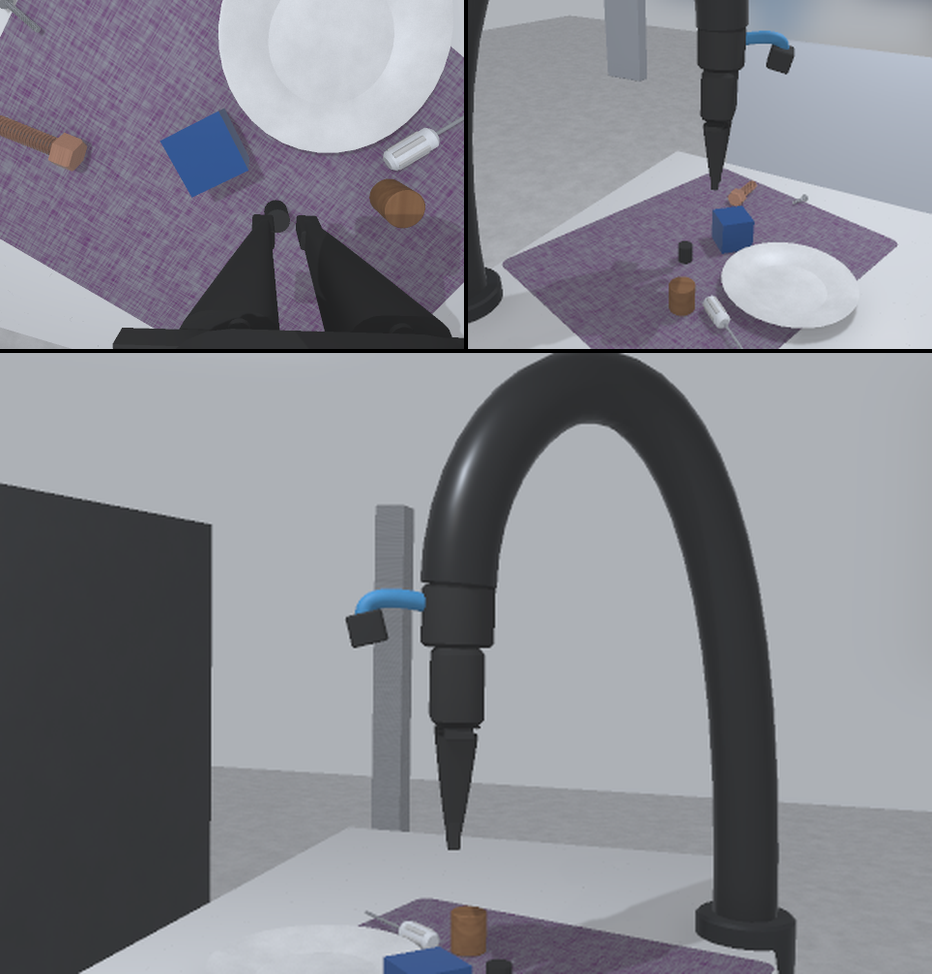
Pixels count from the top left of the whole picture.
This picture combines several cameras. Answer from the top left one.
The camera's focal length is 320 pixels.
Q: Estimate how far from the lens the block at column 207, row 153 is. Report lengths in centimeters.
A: ~22.4 cm.
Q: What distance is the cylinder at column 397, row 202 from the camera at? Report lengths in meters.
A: ~0.234 m.
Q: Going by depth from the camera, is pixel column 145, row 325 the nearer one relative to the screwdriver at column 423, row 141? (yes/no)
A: No.
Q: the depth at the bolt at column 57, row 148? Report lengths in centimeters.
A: ~25.3 cm.
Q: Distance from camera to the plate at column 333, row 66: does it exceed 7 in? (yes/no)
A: Yes.
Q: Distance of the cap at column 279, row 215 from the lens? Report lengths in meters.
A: ~0.255 m.
